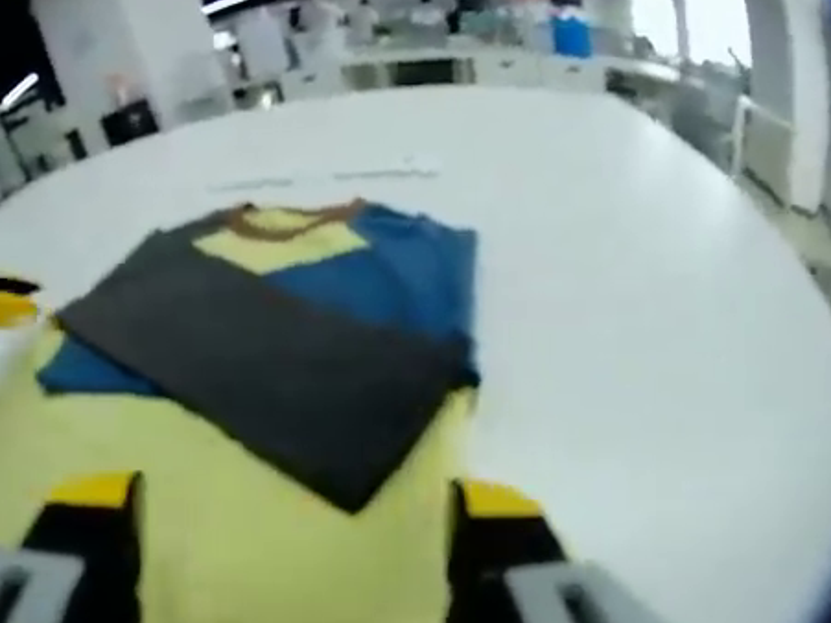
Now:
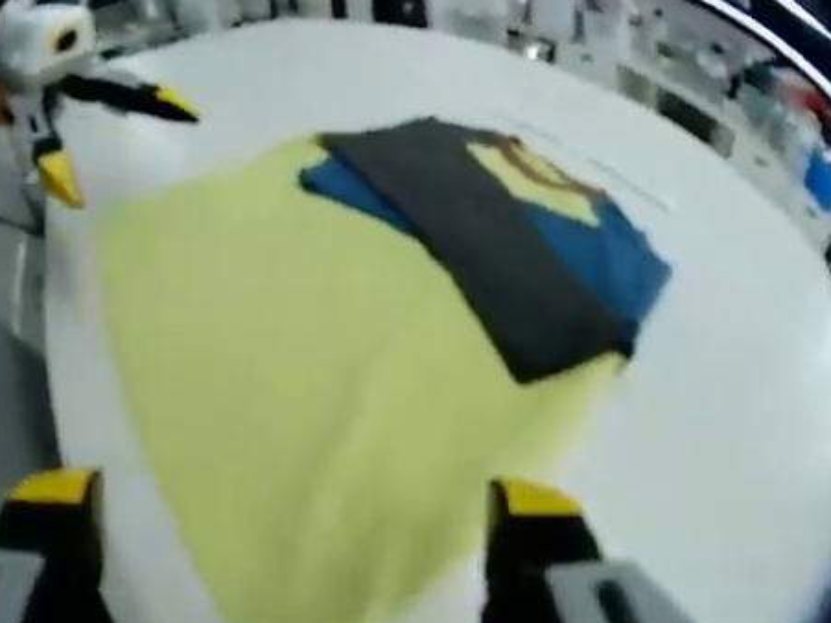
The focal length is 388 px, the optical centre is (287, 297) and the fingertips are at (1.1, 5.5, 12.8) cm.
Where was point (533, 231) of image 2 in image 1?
[296, 301]
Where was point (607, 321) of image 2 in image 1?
[428, 357]
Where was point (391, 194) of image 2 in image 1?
[124, 358]
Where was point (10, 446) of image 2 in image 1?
out of view
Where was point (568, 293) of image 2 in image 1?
[363, 358]
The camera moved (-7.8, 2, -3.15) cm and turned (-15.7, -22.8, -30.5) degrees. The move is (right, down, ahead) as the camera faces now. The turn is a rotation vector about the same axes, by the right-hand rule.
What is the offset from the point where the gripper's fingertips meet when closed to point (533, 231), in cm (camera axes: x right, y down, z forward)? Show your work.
In image 1: (296, 301)
Lens distortion: too large to triangulate
Depth by eye ≈ 24.7 cm
Right of the camera ≈ 18.5 cm
Down from the camera ≈ -5.0 cm
Offset = (right, down, depth) - fingertips = (18.5, -5.0, 24.7) - (1.1, 5.5, 12.8) = (17.4, -10.5, 11.9) cm
Would closing now pinch that exact spot? no
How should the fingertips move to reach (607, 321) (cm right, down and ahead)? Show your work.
In image 1: (428, 357)
Lens distortion: noticeable, but triangulation still works here
With the camera's turn undone = (428, 357) rotated by (15.7, 22.8, 30.5) degrees = (590, 378)
Disparity in y = 378 - 321 = 57 px
Pixels from centre = 378 - 297 = 81 px
Depth = (focal length · move down - pixels from centre · move ahead) / disparity = (388 · 2 - 81 · (-3.15)) / 57 = (776 - (-255.15)) / 57 = 1031.15 / 57 = 18.1 cm
Right of the camera ≈ 20.0 cm
Down from the camera ≈ 1.5 cm
Offset = (right, down, depth) - fingertips = (20.0, 1.5, 18.1) - (1.1, 5.5, 12.8) = (18.9, -4.0, 5.3) cm
Would closing now pinch that exact spot? no
